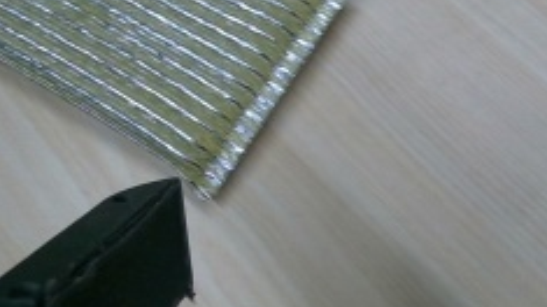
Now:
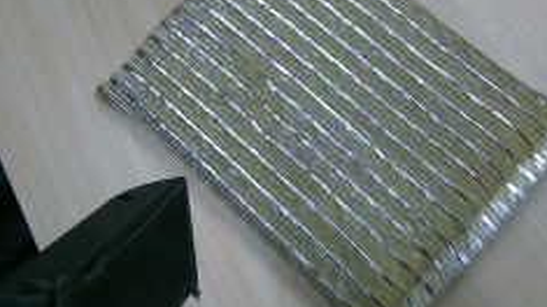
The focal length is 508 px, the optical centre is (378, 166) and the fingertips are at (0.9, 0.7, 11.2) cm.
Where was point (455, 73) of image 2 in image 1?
out of view
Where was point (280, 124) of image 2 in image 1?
[105, 27]
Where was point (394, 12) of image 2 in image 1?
out of view
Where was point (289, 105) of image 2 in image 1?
[112, 13]
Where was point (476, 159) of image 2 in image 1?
[269, 25]
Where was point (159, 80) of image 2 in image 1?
[0, 13]
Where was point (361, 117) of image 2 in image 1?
[171, 10]
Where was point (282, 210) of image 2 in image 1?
[114, 91]
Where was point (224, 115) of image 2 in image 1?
[58, 29]
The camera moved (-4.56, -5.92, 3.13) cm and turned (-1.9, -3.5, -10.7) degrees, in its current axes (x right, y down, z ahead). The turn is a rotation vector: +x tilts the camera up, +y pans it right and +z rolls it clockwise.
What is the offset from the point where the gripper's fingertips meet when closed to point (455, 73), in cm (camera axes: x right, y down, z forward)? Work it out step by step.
In image 1: out of view, so can't triangulate
Depth by eye ≈ 15.3 cm
Right of the camera = (x − centre x) × depth / focal length = (455 − 378) × 15.3 / 508 = 2.3 cm
Down from the camera = (y − centre y) × depth / focal length = (73 − 166) × 15.3 / 508 = -2.8 cm
Offset = (right, down, depth) − fingertips = (2.3, -2.8, 15.3) − (0.9, 0.7, 11.2) = (1.4, -3.5, 4.1) cm
Would closing now pinch that exact spot? no
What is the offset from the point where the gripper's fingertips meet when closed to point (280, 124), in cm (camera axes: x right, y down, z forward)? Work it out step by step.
In image 1: (105, 27)
Lens distortion: small
Corrected for the turn = (105, 27) rotated by (1.9, 3.5, 10.7) degrees = (172, -32)
Shift in y = -32 − 124 = -156 px
Pixels from centre = -32 − 166 = -198 px
Depth = (focal length × move down − pixels from centre × move ahead) / shift = (508 × (-5.92) − (-198) × 3.13) / (-156) = (-3007.36 − (-619.74)) / (-156) = -2387.62 / (-156) = 15.3 cm
Right of the camera = (x − centre x) × depth / focal length = (280 − 378) × 15.3 / 508 = -3.0 cm
Down from the camera = (y − centre y) × depth / focal length = (124 − 166) × 15.3 / 508 = -1.3 cm
Offset = (right, down, depth) − fingertips = (-3.0, -1.3, 15.3) − (0.9, 0.7, 11.2) = (-3.9, -2.0, 4.1) cm
Would closing now pinch that exact spot? no
